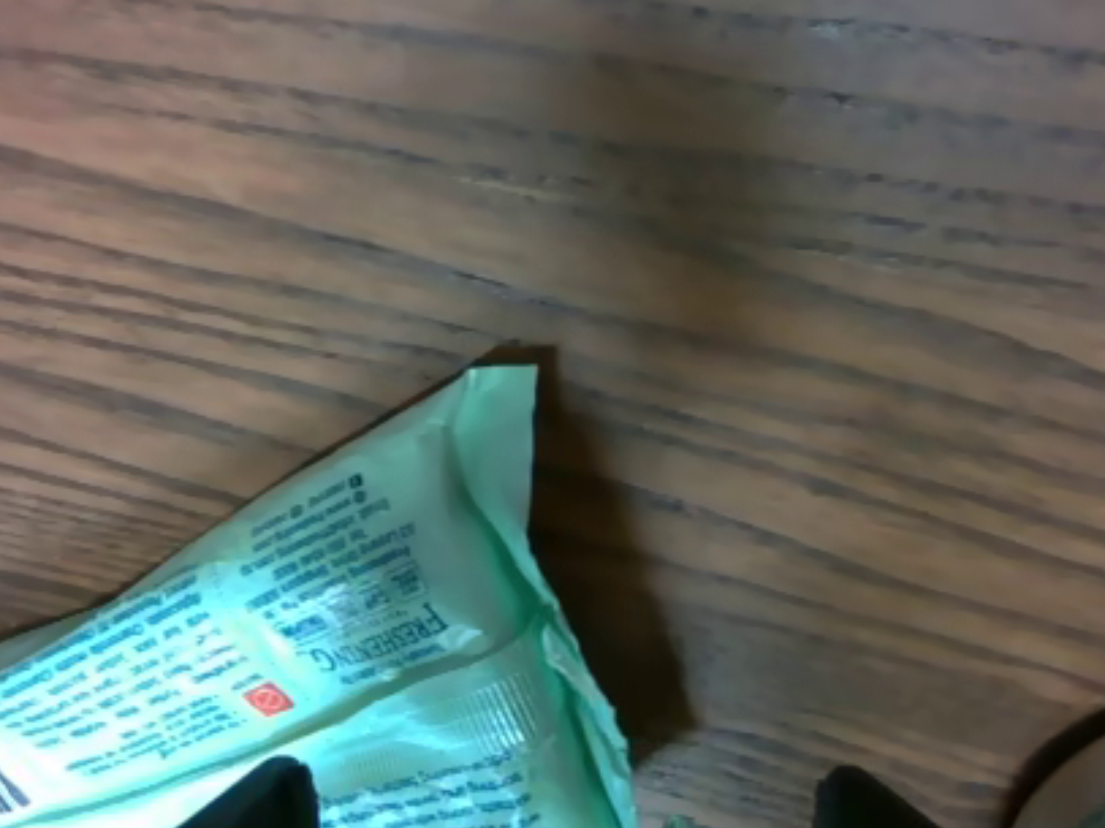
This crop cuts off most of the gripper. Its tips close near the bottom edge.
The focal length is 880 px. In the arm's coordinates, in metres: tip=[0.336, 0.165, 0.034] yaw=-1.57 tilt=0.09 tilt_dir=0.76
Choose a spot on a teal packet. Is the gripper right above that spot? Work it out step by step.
Teal packet: pixel (343, 639)
Going straight down, the gripper lands at: (585, 672)
Error right in the image ~ -0.033 m
Error up in the image ~ 0.003 m
Image right, in the arm's axes = (cos(yaw), sin(yaw)) = (cos(-1.57), sin(-1.57)) = (0.001, -1.000)
Image up, in the arm's axes = (-sin(yaw), cos(yaw)) = (1.000, 0.001)
Move = error right * image right + error up * image up = -0.033 * (0.001, -1.000) + 0.003 * (1.000, 0.001) = (0.003, 0.033) m
Target = tip + move = (0.336, 0.165) + (0.003, 0.033) = (0.339, 0.198) m
Length of the move = sqrt(0.003**2 + 0.033**2) = 0.033 m
Lined up (within 0.02 m)? 0.033 >= 0.02, so no
